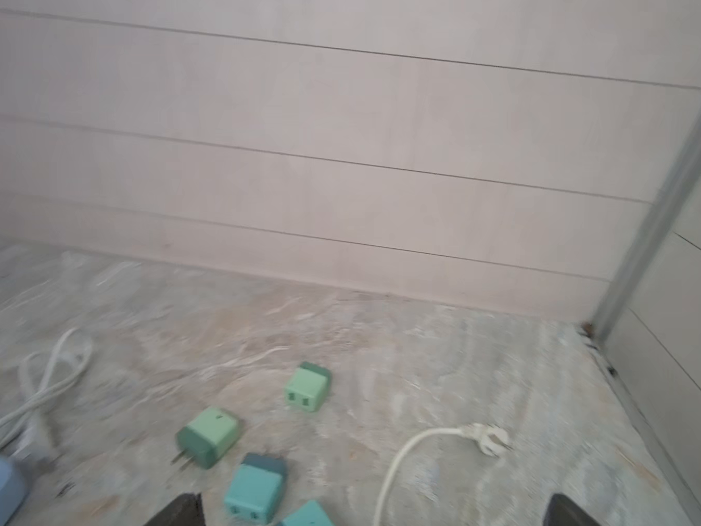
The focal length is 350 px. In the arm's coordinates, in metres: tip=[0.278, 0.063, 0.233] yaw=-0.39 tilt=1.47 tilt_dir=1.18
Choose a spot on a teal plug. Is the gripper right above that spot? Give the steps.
Teal plug: at (255, 491)
Where the gripper would land: below the image
Error right in the image ≈ -0.078 m
Error up in the image ≈ 0.128 m
Image right, in the arm's axes = (cos(yaw), sin(yaw)) = (cos(-0.39), sin(-0.39)) = (0.925, -0.380)
Image up, in the arm's axes = (-sin(yaw), cos(yaw)) = (0.380, 0.925)
Move = error right × image right + error up × image up = -0.078 × (0.925, -0.380) + 0.128 × (0.380, 0.925) = (-0.024, 0.148) m
Target = tip + move = (0.278, 0.063) + (-0.024, 0.148) = (0.254, 0.211) m
Length of the move = √((-0.024)² + 0.148²) = 0.150 m
Lined up (within 0.02 m)? 0.150 ≥ 0.02, so no
